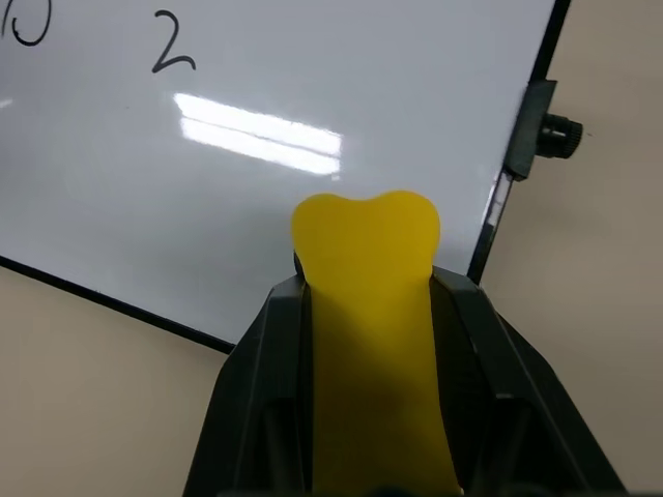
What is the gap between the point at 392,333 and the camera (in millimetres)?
87

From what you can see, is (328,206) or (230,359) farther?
(328,206)

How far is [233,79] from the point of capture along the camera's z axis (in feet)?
0.529

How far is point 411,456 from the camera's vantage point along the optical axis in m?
0.080

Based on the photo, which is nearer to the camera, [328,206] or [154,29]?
[328,206]

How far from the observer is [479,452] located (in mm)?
66

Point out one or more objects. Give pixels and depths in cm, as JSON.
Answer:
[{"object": "knob", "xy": [559, 134], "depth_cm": 14.0}, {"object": "yellow eraser", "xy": [368, 300], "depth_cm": 8.9}]

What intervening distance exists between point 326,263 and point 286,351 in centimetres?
2.8

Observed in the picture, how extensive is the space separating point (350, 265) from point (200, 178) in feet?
0.323

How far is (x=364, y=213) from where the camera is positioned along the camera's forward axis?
94mm

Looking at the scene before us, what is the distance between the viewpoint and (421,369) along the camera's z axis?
0.085m

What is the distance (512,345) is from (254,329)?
0.044 m

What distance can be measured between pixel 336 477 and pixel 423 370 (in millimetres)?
27

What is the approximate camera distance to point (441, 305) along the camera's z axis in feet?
0.270

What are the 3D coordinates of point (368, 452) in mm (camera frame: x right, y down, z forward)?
(8, 41, 80)

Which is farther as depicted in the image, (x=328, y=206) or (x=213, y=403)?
(x=328, y=206)

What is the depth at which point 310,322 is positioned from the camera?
8.5 cm

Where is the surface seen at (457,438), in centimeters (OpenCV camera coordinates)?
(2.3, 3.4, 7.2)
